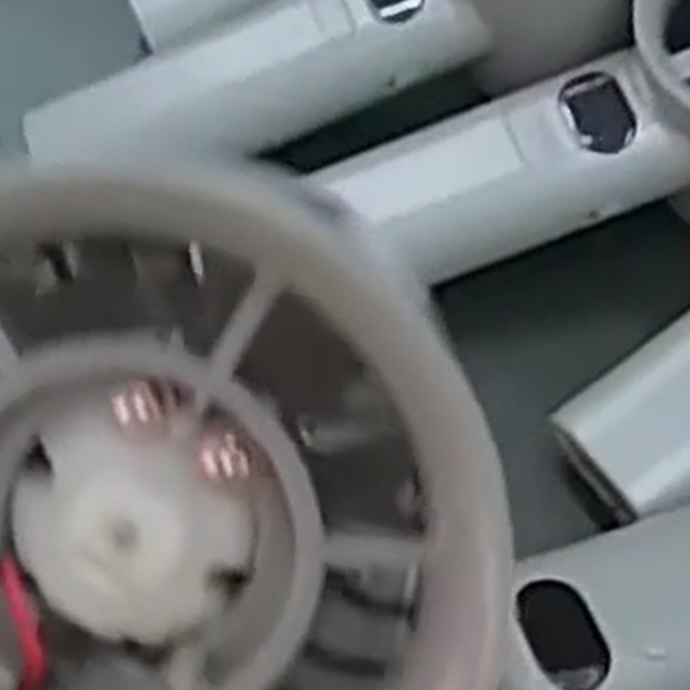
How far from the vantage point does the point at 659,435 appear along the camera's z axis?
276 mm

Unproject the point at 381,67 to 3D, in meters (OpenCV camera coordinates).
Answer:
(0.008, -0.063, 0.316)

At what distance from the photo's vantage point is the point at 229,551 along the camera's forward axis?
0.11m

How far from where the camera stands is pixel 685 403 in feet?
0.92

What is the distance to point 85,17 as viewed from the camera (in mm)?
396

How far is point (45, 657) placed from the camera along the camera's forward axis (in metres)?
0.11

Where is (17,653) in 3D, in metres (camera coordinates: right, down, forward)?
(-0.026, 0.024, 0.108)

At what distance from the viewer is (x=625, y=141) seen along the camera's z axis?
292 millimetres

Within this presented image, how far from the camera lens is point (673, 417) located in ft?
0.91

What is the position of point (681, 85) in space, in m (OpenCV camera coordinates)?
(0.068, -0.053, 0.288)

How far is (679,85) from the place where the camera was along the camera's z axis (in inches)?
11.34

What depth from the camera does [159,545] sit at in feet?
0.35
